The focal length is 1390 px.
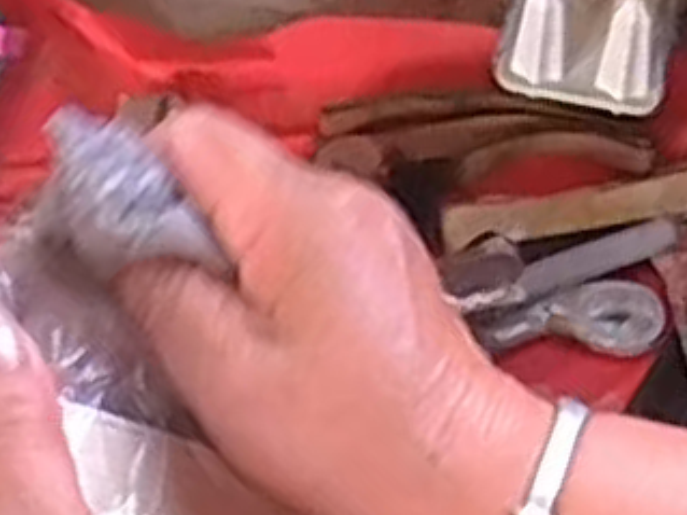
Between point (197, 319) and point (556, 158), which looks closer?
point (197, 319)

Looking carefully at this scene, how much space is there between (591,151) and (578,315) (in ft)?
0.459

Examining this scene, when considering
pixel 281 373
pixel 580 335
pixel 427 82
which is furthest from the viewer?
pixel 427 82

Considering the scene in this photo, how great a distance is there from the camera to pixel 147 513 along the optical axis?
1.003 feet

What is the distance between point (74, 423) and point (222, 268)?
0.153 ft

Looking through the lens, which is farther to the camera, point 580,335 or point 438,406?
point 580,335

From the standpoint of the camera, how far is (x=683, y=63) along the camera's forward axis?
3.464 ft

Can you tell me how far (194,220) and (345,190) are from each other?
0.111ft

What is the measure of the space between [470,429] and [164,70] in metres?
0.847

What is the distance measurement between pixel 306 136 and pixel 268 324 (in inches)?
31.74

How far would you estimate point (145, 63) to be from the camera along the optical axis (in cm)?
112.5

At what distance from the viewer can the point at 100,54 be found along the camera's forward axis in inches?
44.45

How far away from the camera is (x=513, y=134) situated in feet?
3.387

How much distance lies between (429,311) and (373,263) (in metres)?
0.019

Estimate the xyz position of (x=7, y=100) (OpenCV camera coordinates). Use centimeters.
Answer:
(-25.6, -12.0, 110.2)

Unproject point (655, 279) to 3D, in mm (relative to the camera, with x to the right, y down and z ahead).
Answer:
(220, 15, 964)

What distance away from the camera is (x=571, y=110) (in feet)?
3.395

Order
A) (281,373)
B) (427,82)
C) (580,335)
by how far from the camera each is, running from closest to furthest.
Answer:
1. (281,373)
2. (580,335)
3. (427,82)

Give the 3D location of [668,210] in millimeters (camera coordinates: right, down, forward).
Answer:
(236, -35, 996)

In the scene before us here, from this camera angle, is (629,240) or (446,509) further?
(629,240)

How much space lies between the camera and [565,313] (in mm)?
954

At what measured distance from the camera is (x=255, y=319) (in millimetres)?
303

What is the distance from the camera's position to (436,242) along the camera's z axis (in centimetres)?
100.3
